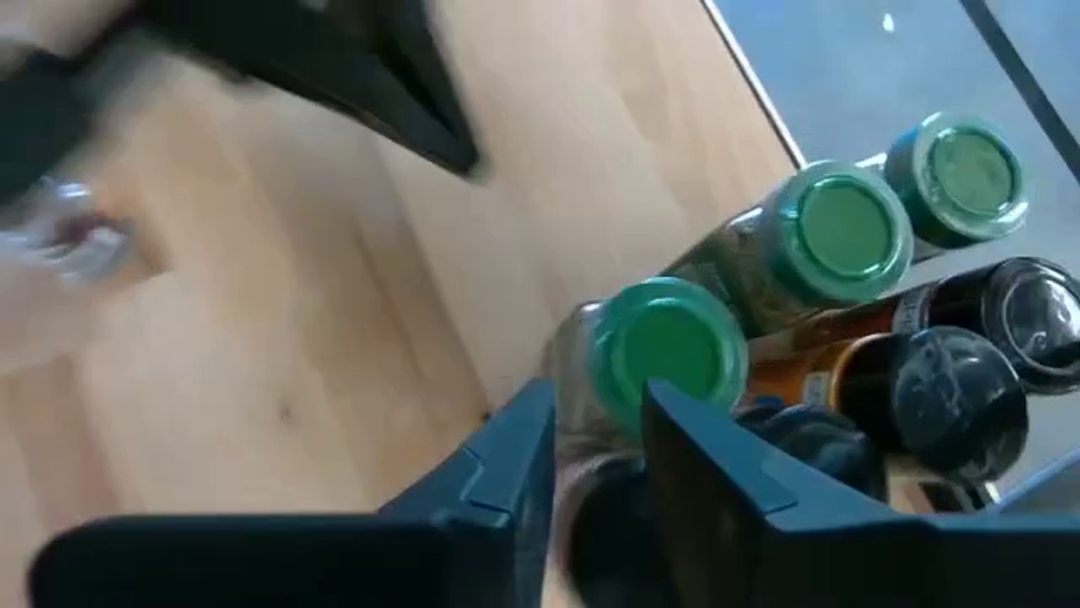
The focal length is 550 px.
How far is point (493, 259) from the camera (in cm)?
25.4
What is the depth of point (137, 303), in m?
0.269
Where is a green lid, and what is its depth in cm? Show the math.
Position in the image: (669, 338)
Edge pixels: (593, 372), (739, 330)
Apparent size = √((739 − 593)² + (372 − 330)²) = 152 px
Physical size ≈ 4.2 cm
Distance = focal length × physical size / apparent size = 550 × 4.2 / 152 = 15.2 cm
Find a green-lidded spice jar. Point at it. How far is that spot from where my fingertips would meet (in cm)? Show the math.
Where the fingertips would meet: pixel (602, 398), depth ≈ 10.9 cm
Green-lidded spice jar: pixel (807, 254), depth ≈ 15.8 cm
Ahead = object depth − fingertip depth = 15.8 − 10.9 = 4.9 cm
Right of the fingertips ≈ 6.4 cm
Down from the fingertips ≈ -3.3 cm
Total distance = √(ahead² + right² + down²) = √(4.9² + 6.4² + (-3.3)²) = 8.7 cm
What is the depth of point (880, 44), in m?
1.398
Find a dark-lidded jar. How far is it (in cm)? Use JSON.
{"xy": [1009, 301], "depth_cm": 16.8}
